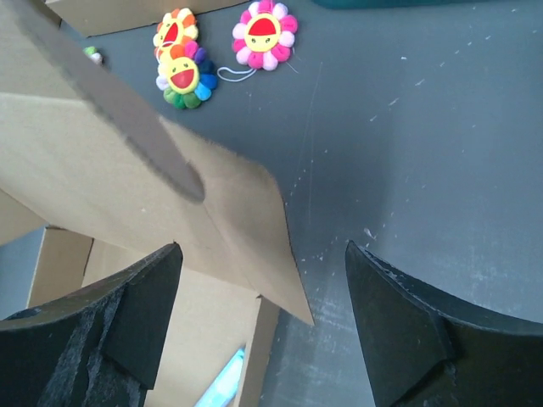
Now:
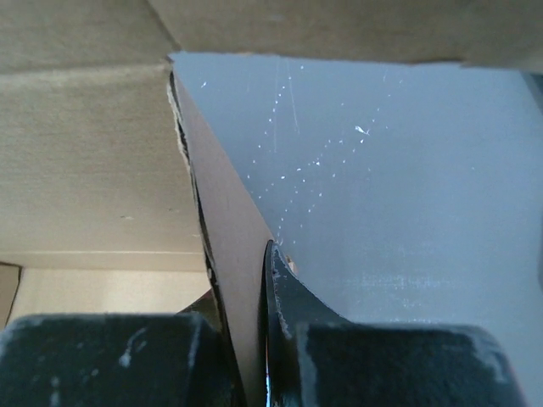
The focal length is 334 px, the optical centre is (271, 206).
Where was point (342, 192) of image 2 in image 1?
[337, 291]
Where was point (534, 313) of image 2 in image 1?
out of view
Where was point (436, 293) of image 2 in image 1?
out of view
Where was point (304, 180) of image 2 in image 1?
[305, 271]
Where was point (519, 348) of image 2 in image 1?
out of view
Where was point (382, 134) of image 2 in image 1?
[389, 242]
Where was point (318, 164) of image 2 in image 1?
[321, 258]
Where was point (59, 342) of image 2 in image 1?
on the gripper
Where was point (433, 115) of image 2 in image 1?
[447, 233]
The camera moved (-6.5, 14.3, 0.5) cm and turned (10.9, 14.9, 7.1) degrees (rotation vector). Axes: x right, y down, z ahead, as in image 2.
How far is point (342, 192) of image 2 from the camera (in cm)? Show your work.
Match in image 1: (337, 291)
Lens distortion: small
Without the rotation = (337, 291) rotated by (-10.9, -14.9, -7.1) degrees = (265, 356)
Parallax in y = 356 - 192 = 164 px
Pixels from centre = 356 - 206 = 150 px
Depth = (focal length * move down - pixels from centre * move ahead) / parallax = (334 * 14.3 - 150 * 0.5) / 164 = (4776.2 - 75) / 164 = 4701.2 / 164 = 28.7 cm
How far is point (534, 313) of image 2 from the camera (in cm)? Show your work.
Match in image 1: out of view, so can't triangulate
Depth ~ 24.0 cm
